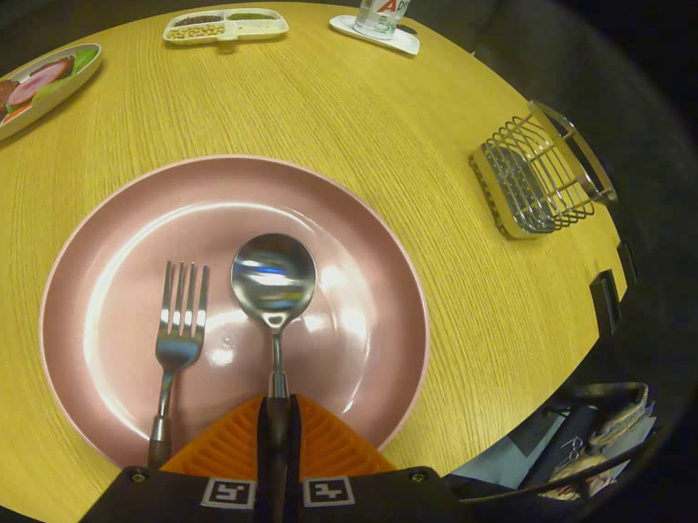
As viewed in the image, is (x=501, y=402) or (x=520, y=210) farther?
(x=520, y=210)

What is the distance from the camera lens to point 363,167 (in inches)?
8.33

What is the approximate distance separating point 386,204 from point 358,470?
0.18 meters

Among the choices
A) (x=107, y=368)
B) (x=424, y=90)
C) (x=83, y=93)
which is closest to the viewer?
(x=107, y=368)

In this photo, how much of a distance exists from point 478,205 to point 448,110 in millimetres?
147

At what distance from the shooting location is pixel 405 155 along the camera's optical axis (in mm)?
231

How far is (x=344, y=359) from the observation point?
15.3 cm

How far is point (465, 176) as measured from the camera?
0.25 metres

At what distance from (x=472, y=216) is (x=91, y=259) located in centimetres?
26.5

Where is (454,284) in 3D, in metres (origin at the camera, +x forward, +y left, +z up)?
(0.202, -0.074, -0.017)

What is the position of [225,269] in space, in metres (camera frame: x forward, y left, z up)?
(0.149, 0.064, -0.004)

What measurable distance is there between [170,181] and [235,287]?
0.254 ft

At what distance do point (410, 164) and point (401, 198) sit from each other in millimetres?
42

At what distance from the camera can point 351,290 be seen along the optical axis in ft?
0.54

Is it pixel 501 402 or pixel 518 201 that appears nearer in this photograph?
pixel 501 402

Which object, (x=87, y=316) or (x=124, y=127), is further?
(x=124, y=127)

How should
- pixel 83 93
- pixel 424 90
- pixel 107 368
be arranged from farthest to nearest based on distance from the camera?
pixel 424 90 → pixel 83 93 → pixel 107 368

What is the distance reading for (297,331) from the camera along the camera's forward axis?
15.1 cm

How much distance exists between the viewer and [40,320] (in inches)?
3.42

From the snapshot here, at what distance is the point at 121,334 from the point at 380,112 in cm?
28.0

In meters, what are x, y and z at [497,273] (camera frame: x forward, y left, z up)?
(0.220, -0.120, -0.008)

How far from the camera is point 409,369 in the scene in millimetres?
149

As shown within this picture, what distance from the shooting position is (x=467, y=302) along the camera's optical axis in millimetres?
200
